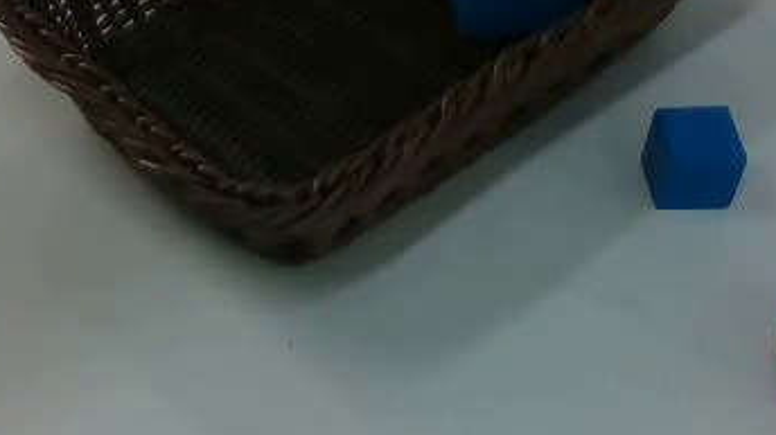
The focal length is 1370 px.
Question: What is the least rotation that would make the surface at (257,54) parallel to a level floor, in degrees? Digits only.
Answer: 0

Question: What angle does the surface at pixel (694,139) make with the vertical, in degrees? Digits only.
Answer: 85

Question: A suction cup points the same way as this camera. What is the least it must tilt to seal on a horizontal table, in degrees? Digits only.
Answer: 44

